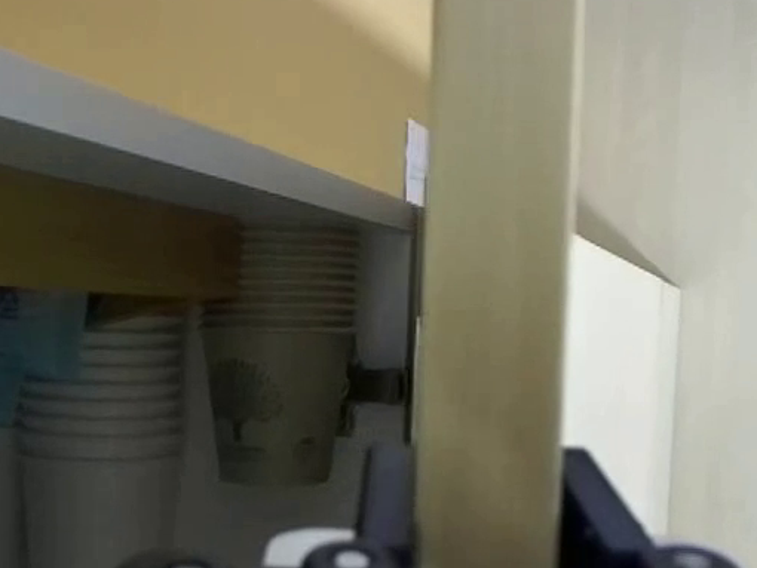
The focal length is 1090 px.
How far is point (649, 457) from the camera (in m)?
1.70
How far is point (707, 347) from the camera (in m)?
2.10
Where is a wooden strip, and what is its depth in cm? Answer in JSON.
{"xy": [503, 160], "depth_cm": 14.4}
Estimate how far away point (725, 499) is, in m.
2.12
